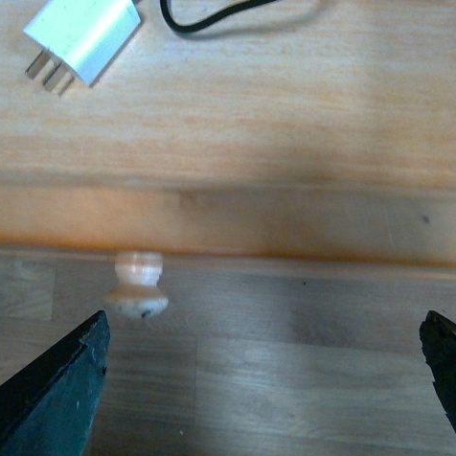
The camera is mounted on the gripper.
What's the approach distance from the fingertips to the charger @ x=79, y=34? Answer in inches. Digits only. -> 5
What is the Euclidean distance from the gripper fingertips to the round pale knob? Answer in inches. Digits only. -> 2
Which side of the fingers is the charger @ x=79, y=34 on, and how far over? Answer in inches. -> left by 3
